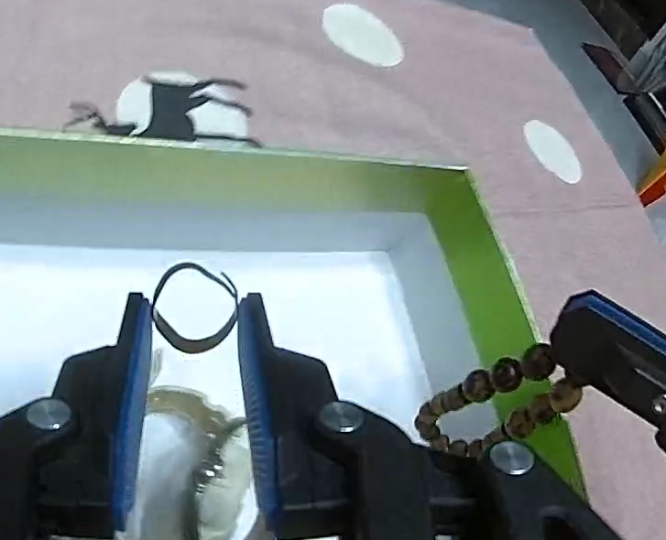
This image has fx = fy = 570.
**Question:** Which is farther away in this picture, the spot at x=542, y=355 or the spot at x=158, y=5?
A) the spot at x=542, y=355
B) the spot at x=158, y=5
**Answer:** B)

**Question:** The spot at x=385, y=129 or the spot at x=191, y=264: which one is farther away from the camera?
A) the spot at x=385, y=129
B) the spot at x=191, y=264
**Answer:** A)

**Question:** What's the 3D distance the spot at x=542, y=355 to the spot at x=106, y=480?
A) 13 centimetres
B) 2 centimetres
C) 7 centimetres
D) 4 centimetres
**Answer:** A)

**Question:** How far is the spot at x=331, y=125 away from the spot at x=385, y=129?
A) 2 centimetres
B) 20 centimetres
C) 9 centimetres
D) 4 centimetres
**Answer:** D)

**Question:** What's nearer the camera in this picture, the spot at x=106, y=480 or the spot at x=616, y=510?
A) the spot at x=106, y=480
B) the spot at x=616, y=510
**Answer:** A)

